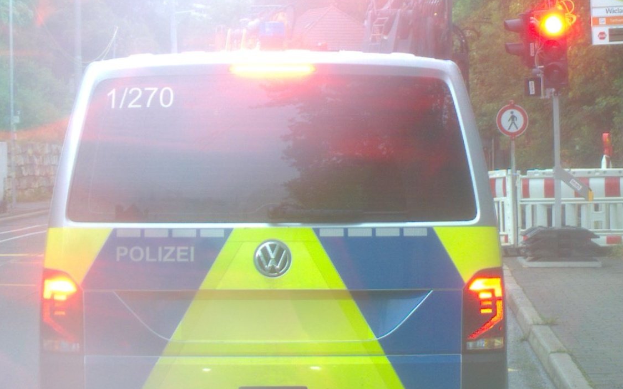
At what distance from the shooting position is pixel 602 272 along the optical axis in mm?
21436

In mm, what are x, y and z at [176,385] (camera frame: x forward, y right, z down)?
(6987, -496, 701)

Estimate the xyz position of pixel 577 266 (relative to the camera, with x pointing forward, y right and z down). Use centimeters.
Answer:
(2215, 309, 83)

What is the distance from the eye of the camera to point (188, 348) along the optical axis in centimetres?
700

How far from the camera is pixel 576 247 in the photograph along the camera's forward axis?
73.0ft

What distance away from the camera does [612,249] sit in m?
24.2

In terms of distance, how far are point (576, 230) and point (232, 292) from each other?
1572cm

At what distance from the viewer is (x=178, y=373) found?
6976 millimetres

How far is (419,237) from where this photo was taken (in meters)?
7.01

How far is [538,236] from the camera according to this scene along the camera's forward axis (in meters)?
22.8

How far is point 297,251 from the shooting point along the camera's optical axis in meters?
6.97

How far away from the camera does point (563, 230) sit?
22250 mm

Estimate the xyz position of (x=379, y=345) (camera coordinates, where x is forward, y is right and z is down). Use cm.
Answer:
(700, 25, 55)
